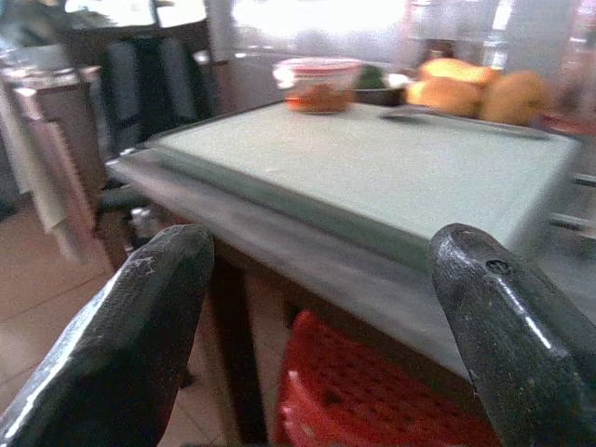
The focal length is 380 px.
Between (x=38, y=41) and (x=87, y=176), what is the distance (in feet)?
1.134

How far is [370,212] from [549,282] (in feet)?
0.647

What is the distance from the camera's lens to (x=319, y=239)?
0.888ft

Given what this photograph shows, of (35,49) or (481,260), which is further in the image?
(35,49)

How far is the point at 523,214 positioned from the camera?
0.840 feet

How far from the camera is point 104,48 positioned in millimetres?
912

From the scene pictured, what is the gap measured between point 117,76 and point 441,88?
743 mm

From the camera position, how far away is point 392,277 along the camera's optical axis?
0.235m

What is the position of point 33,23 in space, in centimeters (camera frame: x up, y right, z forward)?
(49.0, -65.6, 92.5)

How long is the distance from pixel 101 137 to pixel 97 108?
2.79 inches

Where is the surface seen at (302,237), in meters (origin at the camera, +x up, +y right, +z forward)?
(-0.010, 0.001, 0.273)

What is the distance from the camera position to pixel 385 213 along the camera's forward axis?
0.865 ft

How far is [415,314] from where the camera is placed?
0.210 meters

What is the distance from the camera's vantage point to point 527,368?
62 millimetres

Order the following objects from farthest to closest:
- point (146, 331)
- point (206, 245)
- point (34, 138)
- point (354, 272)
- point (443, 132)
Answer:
1. point (34, 138)
2. point (443, 132)
3. point (354, 272)
4. point (206, 245)
5. point (146, 331)

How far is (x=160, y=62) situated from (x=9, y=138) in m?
0.501

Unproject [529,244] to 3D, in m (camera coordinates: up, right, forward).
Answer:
(-0.013, 0.143, 0.236)

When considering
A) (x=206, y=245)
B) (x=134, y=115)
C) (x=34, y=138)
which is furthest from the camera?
(x=34, y=138)

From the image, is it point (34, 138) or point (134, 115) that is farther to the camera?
point (34, 138)

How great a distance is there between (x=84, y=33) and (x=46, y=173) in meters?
0.431

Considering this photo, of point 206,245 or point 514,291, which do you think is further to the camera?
point 206,245

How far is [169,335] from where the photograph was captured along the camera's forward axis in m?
0.072

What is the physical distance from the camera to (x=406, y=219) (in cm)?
25.7
